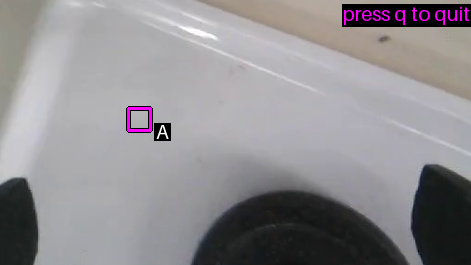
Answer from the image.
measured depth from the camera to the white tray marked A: 21.6 cm
